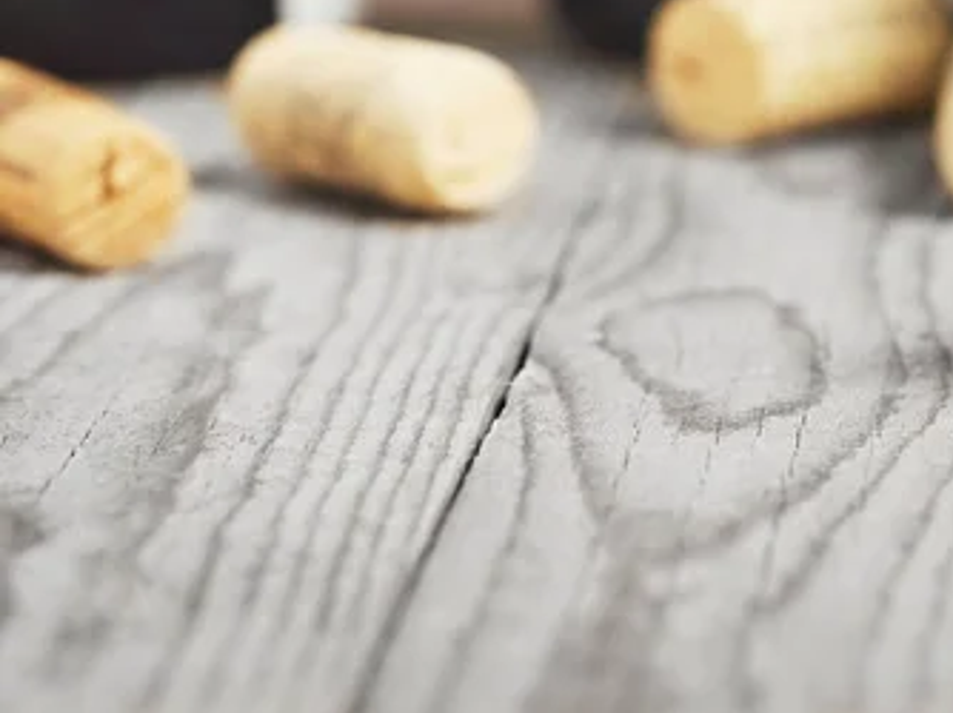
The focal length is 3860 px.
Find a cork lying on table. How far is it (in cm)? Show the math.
Location: (383, 115)
Endpoints: (226, 84), (534, 146)
Apparent span = √((534 − 226)² + (146 − 84)²) = 314 px
Real span ≈ 4.9 cm
Depth = focal length × real span / apparent span = 3860 × 4.9 / 314 = 60.2 cm
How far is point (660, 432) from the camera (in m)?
0.488
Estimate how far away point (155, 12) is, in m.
0.685
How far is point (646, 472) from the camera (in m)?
0.472
